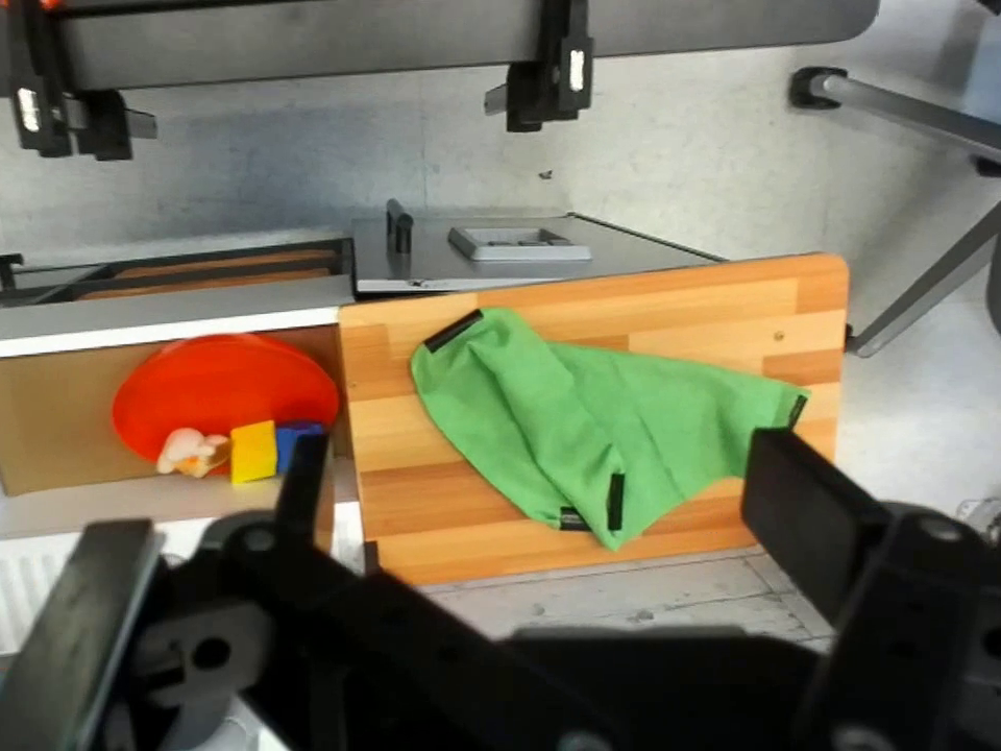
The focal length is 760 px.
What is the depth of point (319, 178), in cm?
116.4
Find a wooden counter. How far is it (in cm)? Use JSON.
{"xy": [413, 521], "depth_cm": 63.0}
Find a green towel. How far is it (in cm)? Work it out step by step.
Pixel: (610, 406)
Opposite edges: (570, 529), (617, 350)
Apparent span = √((617 − 570)² + (529 − 350)²) = 185 px
True span ≈ 15.3 cm
Depth = focal length × true span / apparent span = 760 × 15.3 / 185 = 62.9 cm
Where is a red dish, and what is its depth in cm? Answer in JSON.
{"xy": [221, 387], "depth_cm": 65.2}
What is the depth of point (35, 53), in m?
0.41
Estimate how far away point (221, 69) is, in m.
0.43
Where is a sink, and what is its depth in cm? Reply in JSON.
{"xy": [48, 511], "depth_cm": 66.3}
